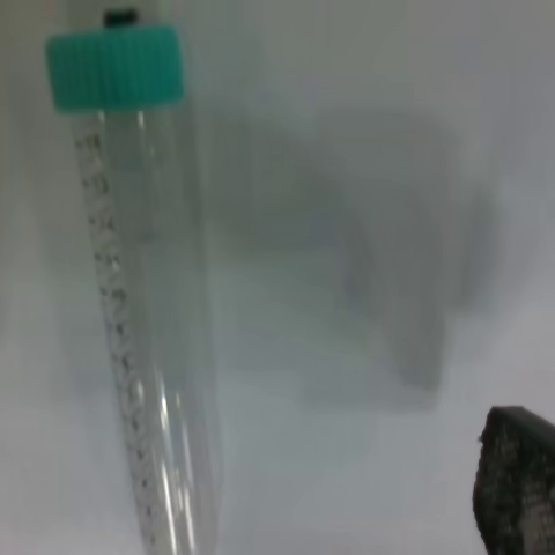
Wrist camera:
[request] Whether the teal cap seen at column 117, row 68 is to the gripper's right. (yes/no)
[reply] No
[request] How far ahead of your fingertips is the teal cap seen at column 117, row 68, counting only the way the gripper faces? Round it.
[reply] 2 cm
